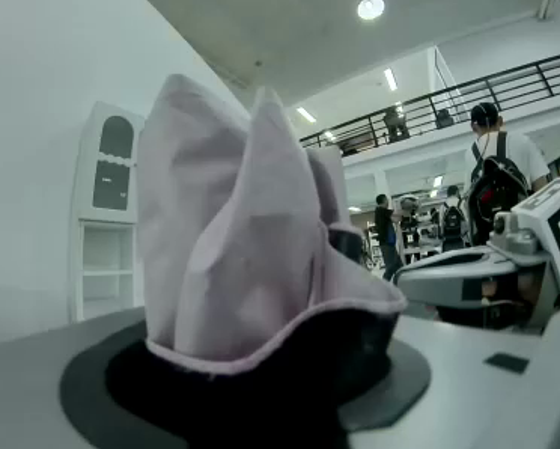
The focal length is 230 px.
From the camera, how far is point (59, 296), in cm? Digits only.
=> 61.7
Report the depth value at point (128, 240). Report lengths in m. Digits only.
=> 0.861
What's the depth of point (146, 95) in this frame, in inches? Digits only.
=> 38.0
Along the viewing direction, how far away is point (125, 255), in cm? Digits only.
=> 85.2
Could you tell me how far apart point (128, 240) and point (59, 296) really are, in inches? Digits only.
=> 14.4
